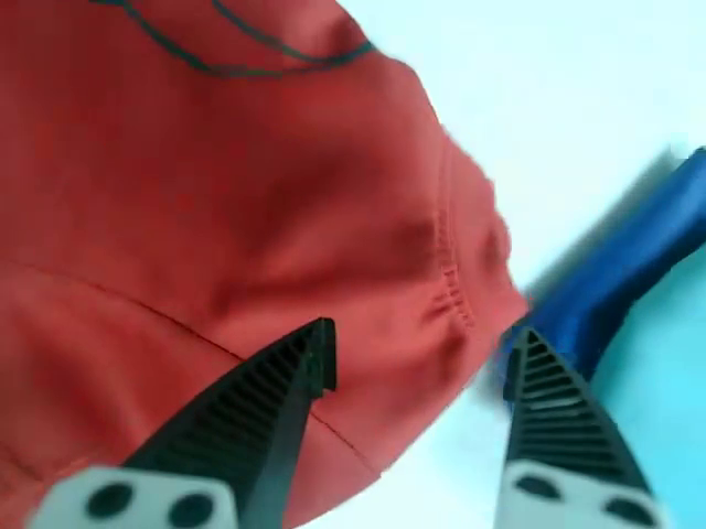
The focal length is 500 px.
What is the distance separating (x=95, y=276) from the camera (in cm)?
15.8

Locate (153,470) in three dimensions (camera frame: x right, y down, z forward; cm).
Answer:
(-3.4, 3.3, 8.0)

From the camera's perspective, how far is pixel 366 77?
0.172m

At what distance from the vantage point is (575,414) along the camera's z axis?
0.302ft

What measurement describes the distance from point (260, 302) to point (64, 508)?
0.335 feet

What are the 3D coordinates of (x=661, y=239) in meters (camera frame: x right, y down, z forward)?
(0.115, -0.010, 0.194)

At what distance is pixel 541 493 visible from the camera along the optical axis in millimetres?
74

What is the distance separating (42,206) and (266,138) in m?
0.072

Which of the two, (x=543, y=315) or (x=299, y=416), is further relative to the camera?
(x=543, y=315)

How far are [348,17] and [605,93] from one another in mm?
111

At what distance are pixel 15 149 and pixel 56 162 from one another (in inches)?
0.47

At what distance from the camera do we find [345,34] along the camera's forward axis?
0.568 feet

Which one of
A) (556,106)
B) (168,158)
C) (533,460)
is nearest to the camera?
(533,460)

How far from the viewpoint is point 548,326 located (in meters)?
0.182

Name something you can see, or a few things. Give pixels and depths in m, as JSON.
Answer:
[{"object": "blue shirt", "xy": [617, 277], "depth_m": 0.188}]

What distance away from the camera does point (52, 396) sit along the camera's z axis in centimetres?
15.5

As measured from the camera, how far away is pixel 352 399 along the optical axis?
178 mm

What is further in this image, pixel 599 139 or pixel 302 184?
pixel 599 139
